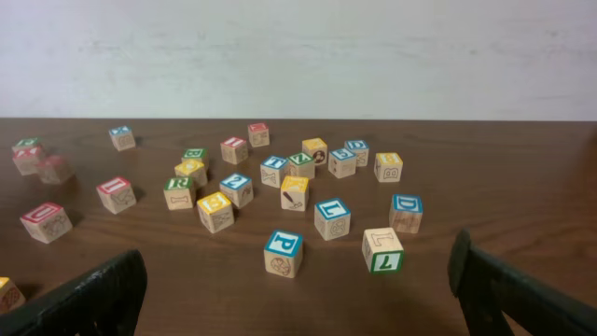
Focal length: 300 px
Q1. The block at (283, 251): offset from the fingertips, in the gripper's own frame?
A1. left 1.3 cm, down 11.7 cm and forward 15.2 cm

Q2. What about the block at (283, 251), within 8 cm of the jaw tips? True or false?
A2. false

